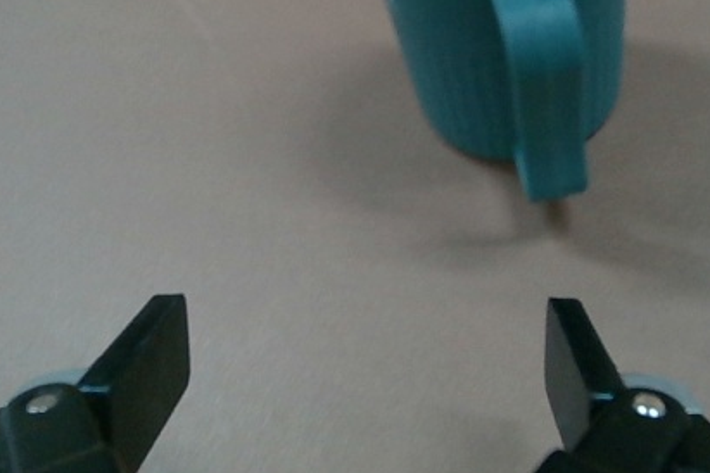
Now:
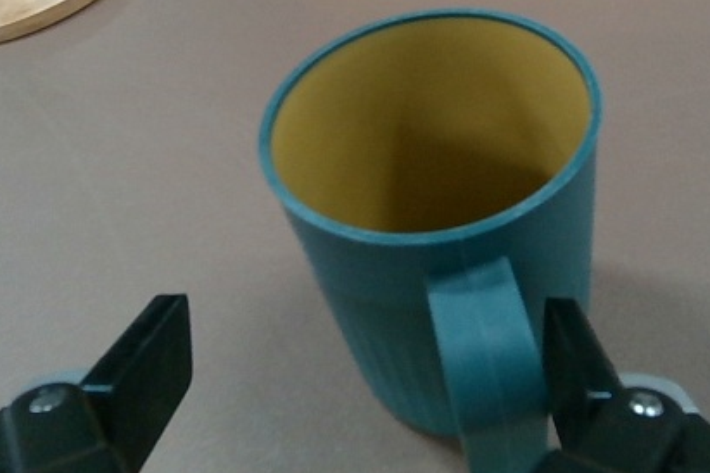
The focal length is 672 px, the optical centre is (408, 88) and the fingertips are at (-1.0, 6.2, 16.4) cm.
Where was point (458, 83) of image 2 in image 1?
out of view
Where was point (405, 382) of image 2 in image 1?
[466, 101]
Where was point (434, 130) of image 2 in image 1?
out of view
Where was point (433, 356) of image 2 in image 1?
[494, 48]
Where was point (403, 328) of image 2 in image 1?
[467, 37]
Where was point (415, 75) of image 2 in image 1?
out of view
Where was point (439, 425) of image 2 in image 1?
[494, 147]
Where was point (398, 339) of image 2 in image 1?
[462, 51]
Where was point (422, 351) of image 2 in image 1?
[482, 59]
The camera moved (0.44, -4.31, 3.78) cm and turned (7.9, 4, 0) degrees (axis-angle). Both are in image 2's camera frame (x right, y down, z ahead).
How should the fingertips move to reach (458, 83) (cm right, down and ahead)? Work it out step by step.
Match in image 1: out of view, so can't triangulate
Depth ≈ 19.6 cm
Right of the camera = (x - centre x) × depth / focal length = (458 - 408) × 19.6 / 672 = 1.5 cm
Down from the camera = (y - centre y) × depth / focal length = (83 - 88) × 19.6 / 672 = -0.1 cm
From the fingertips = (right, down, depth) - fingertips = (1.5, -0.1, 19.6) - (-1.0, 6.2, 16.4) = (2.5, -6.3, 3.2) cm
Between the fingers? no
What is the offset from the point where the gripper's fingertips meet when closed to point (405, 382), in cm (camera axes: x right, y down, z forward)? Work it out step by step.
Match in image 1: (466, 101)
Lens distortion: small
Corrected for the turn = (466, 101) rotated by (-7.9, -4, 0) degrees = (419, 194)
Disparity in y = 194 - 382 = -188 px
Pixels from centre = 194 - 88 = 106 px
Depth = (focal length × move down - pixels from centre × move ahead) / disparity = (672 × (-4.31) - 106 × 3.78) / (-188) = (-2896.32 - 400.68) / (-188) = -3297 / (-188) = 17.5 cm
Right of the camera = (x - centre x) × depth / focal length = (405 - 408) × 17.5 / 672 = -0.1 cm
Down from the camera = (y - centre y) × depth / focal length = (382 - 88) × 17.5 / 672 = 7.7 cm
From the fingertips = (right, down, depth) - fingertips = (-0.1, 7.7, 17.5) - (-1.0, 6.2, 16.4) = (0.9, 1.5, 1.1) cm
Between the fingers? maybe
